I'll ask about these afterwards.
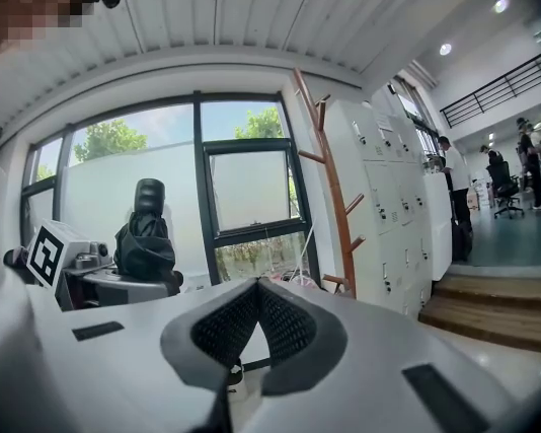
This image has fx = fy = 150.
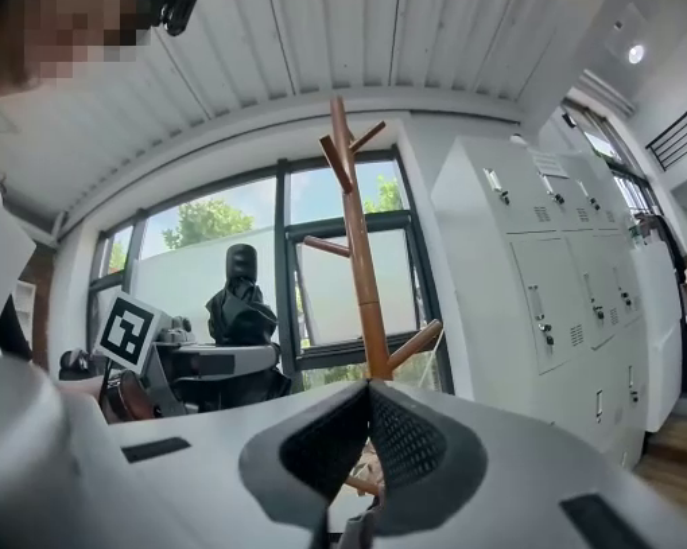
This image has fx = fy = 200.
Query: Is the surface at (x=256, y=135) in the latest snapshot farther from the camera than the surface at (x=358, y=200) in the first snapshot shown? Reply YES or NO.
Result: YES.
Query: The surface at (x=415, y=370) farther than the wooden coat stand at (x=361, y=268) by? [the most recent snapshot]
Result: 94 centimetres.
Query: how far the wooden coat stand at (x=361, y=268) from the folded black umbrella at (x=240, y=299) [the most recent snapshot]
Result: 16 centimetres.
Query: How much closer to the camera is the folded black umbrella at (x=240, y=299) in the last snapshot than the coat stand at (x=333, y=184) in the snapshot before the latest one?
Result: 22 centimetres.
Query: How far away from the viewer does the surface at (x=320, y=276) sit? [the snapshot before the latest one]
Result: 140 centimetres.
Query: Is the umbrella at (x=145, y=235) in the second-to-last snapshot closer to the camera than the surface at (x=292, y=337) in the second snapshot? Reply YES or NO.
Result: YES.
